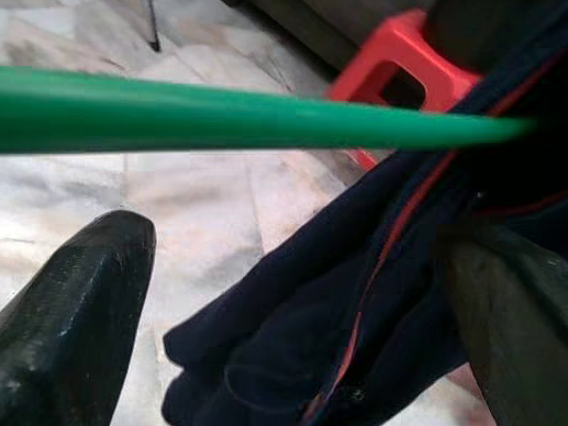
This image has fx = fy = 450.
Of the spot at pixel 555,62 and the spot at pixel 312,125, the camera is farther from the spot at pixel 555,62.
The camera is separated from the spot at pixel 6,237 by 79.8 centimeters.
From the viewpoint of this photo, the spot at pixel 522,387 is 7.2 centimeters away.
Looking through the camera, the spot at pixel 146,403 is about 74.6 centimeters away.
